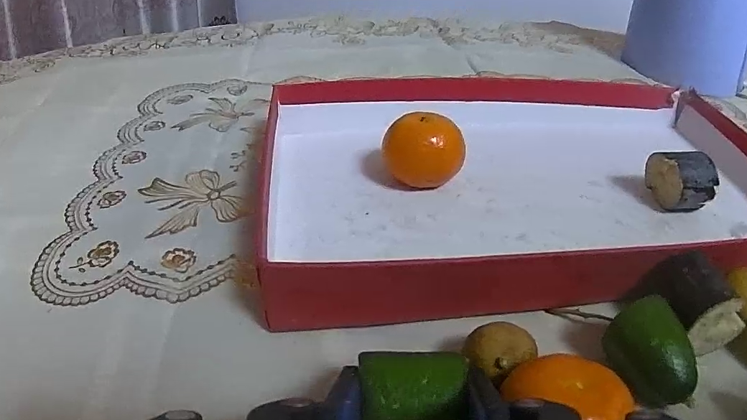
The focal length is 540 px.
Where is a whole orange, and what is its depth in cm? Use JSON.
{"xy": [423, 150], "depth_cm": 27.2}
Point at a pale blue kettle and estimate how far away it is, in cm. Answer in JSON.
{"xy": [698, 3], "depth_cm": 46.9}
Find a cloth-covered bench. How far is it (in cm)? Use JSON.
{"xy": [37, 197], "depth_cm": 26.9}
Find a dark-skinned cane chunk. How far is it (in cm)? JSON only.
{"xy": [684, 180], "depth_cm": 27.6}
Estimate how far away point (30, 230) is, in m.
0.242
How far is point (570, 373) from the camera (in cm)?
15.3
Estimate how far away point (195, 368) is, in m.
0.182
